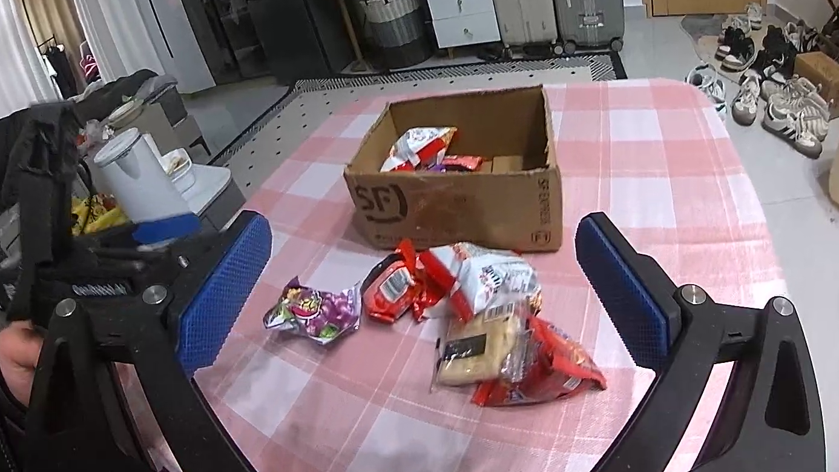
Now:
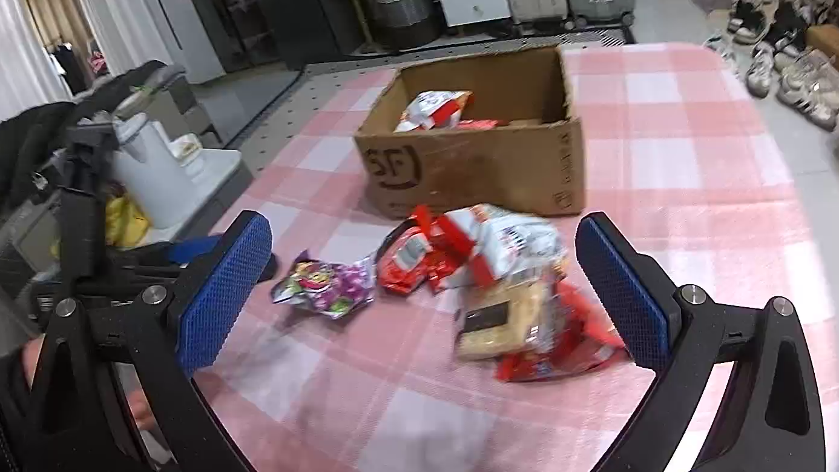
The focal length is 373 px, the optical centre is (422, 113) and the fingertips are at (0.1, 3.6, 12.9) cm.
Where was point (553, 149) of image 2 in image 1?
[532, 193]
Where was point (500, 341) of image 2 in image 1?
[477, 369]
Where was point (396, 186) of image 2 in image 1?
[382, 220]
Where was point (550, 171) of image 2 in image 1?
[529, 212]
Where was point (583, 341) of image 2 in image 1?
[552, 373]
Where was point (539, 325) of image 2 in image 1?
[513, 357]
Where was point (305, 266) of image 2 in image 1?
[295, 293]
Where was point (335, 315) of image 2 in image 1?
[323, 341]
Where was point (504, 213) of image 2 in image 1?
[483, 252]
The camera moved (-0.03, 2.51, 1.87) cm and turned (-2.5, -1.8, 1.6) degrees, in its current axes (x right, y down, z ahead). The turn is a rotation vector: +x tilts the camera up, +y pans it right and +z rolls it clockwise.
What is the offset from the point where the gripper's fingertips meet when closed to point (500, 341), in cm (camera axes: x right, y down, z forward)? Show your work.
Match in image 1: (477, 369)
Lens distortion: too large to triangulate
Depth by eye ≈ 23.0 cm
Right of the camera ≈ 5.7 cm
Down from the camera ≈ 16.6 cm
Offset = (right, down, depth) - fingertips = (5.7, 16.6, 23.0) - (0.1, 3.6, 12.9) = (5.6, 13.0, 10.1) cm
Is that point where the fingertips would close? no
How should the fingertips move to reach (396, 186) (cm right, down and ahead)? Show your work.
Match in image 1: (382, 220)
Lens distortion: too large to triangulate
Depth by eye ≈ 39.2 cm
Right of the camera = (x - centre x) × depth / focal length = (396 - 422) × 39.2 / 373 = -2.7 cm
Down from the camera = (y - centre y) × depth / focal length = (186 - 113) × 39.2 / 373 = 7.7 cm
Offset = (right, down, depth) - fingertips = (-2.7, 7.7, 39.2) - (0.1, 3.6, 12.9) = (-2.8, 4.1, 26.3) cm
Is that point where the fingertips would close? no
